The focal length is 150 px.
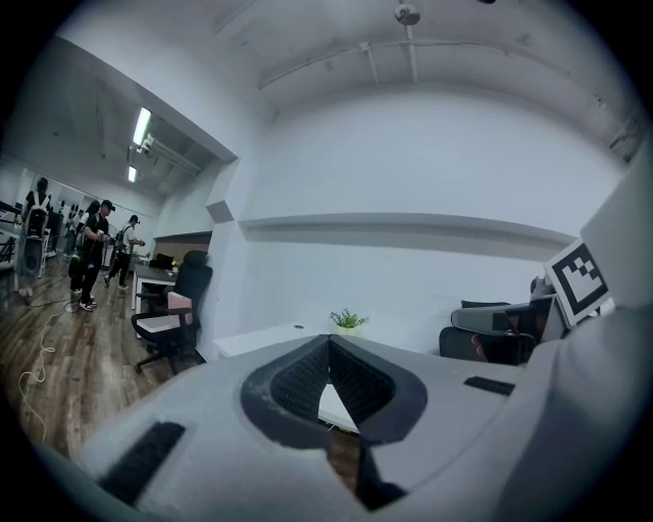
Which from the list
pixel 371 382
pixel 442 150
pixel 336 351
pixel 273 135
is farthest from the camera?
pixel 273 135

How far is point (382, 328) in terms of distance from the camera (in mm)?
831

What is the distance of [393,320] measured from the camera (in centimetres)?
81.6

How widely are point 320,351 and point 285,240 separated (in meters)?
1.226

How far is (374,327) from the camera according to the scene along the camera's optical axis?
84.8 centimetres

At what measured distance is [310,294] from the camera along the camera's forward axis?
1058mm

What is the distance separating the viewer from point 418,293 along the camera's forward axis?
0.792 metres

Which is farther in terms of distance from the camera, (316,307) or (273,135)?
(273,135)

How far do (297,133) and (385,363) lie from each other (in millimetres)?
1871

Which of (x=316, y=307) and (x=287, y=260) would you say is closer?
(x=316, y=307)

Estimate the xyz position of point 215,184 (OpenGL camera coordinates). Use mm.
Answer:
(-1231, 841, -1391)

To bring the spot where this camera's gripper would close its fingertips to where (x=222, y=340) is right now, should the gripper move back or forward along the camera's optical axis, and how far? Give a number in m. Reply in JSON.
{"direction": "forward", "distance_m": 0.421}

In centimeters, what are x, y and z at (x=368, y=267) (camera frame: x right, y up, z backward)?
(26.4, -5.1, -93.8)

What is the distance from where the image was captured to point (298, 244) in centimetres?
118.7

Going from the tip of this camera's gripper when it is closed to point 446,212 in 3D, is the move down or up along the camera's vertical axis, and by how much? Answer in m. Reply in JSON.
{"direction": "up", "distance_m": 0.300}

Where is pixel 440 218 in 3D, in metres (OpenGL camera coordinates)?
(0.623, 0.224, -0.717)

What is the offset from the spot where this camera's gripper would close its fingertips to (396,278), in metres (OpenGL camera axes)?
(0.405, -0.062, -0.750)

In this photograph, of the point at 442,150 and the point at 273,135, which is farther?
the point at 273,135

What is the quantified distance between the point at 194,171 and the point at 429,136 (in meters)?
4.183

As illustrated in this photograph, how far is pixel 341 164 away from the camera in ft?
3.261

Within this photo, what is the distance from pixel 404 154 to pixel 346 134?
53.9 centimetres

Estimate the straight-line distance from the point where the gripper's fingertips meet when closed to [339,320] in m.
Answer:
0.809

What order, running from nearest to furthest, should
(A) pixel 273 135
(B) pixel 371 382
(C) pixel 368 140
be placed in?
(B) pixel 371 382, (C) pixel 368 140, (A) pixel 273 135

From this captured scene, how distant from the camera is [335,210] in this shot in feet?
3.038

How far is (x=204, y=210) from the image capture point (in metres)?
1.878

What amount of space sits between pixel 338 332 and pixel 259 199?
1.248 metres

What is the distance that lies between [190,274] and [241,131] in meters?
1.622
